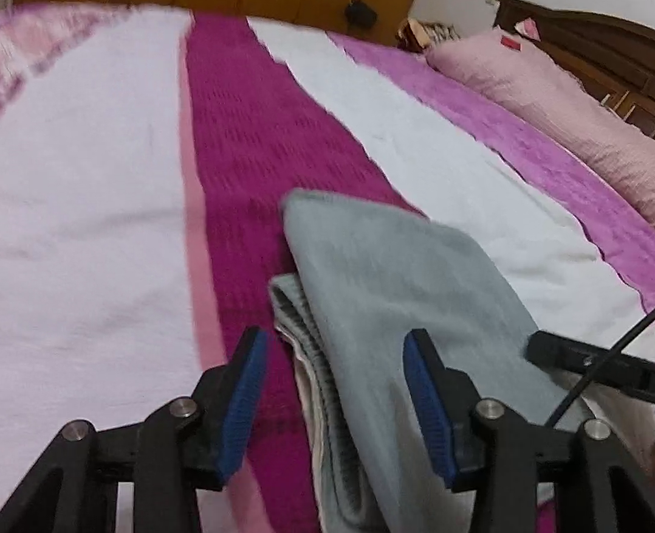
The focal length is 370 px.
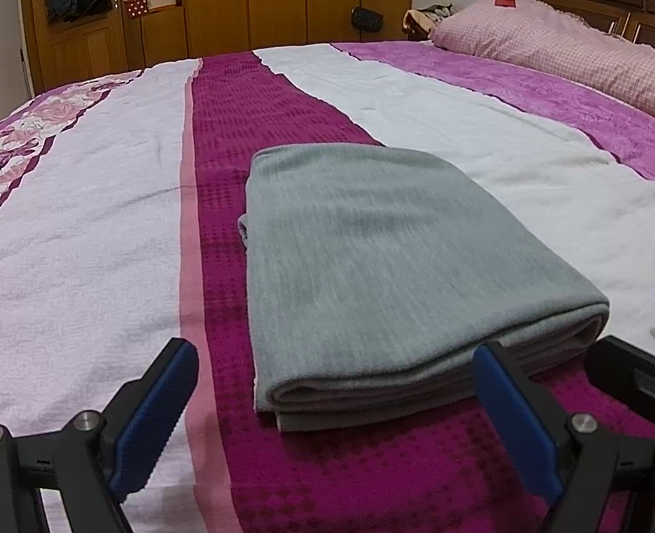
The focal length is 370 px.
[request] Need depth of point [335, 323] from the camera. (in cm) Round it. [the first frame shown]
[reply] 15 centimeters.
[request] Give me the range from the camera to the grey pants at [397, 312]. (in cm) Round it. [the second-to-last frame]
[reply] 17 centimeters.
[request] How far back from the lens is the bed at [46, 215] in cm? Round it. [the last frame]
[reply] 25 centimeters.
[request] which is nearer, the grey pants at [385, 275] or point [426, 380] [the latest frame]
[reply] Point [426, 380].
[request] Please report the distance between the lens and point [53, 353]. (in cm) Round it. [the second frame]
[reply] 15 centimeters.
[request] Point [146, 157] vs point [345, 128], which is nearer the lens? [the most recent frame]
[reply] Point [146, 157].
